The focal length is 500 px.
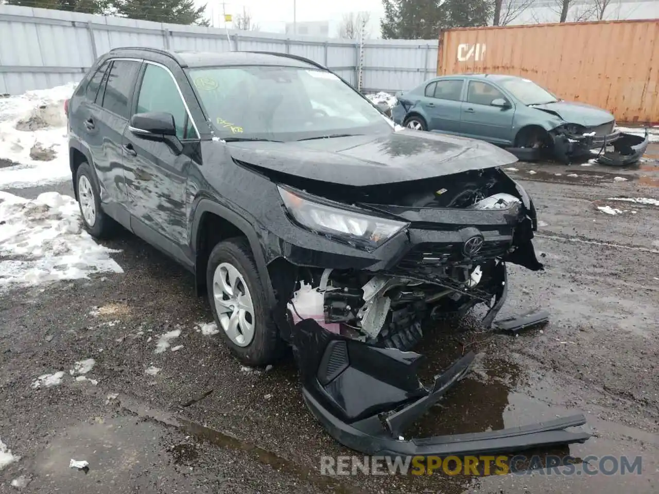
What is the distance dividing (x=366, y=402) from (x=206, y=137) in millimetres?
1992

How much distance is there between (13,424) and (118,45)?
47.4 ft

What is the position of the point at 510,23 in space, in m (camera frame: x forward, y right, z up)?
(40.94, 14.89, 18.35)

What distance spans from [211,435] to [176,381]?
0.59m

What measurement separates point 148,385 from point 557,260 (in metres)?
4.02

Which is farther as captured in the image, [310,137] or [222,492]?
[310,137]

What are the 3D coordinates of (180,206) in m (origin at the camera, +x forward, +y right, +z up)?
(3.53, -1.05, 0.29)

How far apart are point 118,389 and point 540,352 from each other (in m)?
2.80

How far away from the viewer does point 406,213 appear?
2584 mm

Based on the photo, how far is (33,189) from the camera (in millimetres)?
8086

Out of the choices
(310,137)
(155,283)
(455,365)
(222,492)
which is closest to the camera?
(222,492)

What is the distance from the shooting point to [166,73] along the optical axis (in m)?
3.88

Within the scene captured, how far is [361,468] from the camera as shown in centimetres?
248

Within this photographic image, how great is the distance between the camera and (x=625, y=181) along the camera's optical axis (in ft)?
27.1

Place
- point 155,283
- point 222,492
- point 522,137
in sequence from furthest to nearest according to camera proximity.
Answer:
1. point 522,137
2. point 155,283
3. point 222,492

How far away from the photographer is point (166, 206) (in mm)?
3738

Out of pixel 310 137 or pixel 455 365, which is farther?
pixel 310 137

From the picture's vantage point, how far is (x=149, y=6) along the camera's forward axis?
2352cm

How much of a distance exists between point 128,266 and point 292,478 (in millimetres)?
3230

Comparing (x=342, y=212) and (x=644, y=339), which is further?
(x=644, y=339)

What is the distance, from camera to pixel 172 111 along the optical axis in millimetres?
3676

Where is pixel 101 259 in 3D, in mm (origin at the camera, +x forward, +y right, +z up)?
(5070, -2315, -128)

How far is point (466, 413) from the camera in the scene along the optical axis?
287 centimetres
